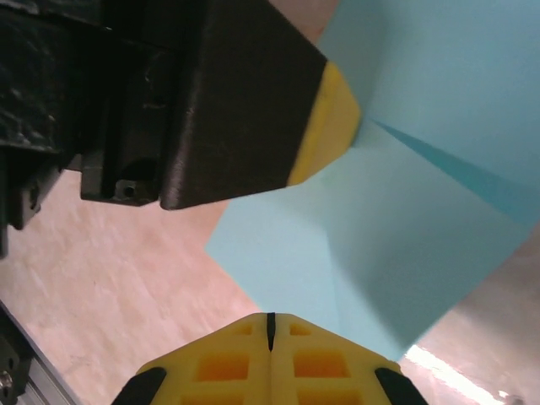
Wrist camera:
Which is farther out, the surface at x=218, y=113 or the paper seen at x=405, y=245? Reply in plain English.

The paper seen at x=405, y=245 is the more distant one.

Could you tell me how far apart the surface at x=313, y=215 and the paper seen at x=405, y=245 really are in cm? Reply in plain English.

About 3.7 cm, straight-line.

Estimate depth: the surface at x=313, y=215. I need it in cm. Reply in plain English.

The camera is 13.6 cm from the surface at x=313, y=215.

depth from camera for the surface at x=125, y=107
I need it in cm. Reply in plain English.

It's roughly 8.0 cm from the lens.

Range to the surface at x=268, y=137 in cm? Reply in plain English.

Estimated at 8.8 cm.

Tell me the distance between the surface at x=267, y=175 and the surface at x=218, y=113. I need it in cm. Reply in plain English.

Roughly 2.3 cm.

closer one? the surface at x=364, y=303 / the surface at x=138, y=200
Reply in plain English.

The surface at x=138, y=200 is closer to the camera.

